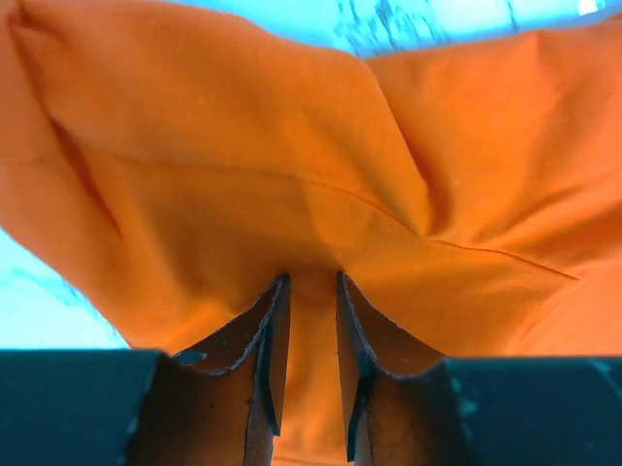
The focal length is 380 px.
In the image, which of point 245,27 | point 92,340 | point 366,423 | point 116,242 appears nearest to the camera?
point 366,423

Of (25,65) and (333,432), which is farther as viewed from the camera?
(333,432)

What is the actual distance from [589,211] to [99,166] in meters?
0.173

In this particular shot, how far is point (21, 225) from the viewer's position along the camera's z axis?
128mm

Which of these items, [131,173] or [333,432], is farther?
[333,432]

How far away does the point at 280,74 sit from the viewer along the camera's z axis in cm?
11.3

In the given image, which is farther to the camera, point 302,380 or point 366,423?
point 302,380

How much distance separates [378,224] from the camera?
13.5cm

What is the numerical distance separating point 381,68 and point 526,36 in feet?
0.145

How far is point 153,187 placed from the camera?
0.129 metres

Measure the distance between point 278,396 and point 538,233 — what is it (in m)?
0.110

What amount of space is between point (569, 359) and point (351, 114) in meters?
0.097

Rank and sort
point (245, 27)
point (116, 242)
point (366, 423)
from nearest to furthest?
point (366, 423) → point (245, 27) → point (116, 242)

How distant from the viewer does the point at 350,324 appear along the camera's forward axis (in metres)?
0.104

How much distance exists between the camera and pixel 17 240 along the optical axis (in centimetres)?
13.1

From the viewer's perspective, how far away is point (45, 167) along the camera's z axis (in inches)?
4.86

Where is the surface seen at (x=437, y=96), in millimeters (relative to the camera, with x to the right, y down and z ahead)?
(40, -43, 119)

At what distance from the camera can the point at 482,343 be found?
0.526ft

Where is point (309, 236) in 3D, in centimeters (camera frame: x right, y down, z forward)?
(-0.1, 0.1, 13.8)

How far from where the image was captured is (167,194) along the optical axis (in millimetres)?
131

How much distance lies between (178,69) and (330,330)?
11.1 cm

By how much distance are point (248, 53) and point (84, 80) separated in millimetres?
51

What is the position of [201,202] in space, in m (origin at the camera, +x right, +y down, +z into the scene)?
(-0.038, -0.010, 0.132)
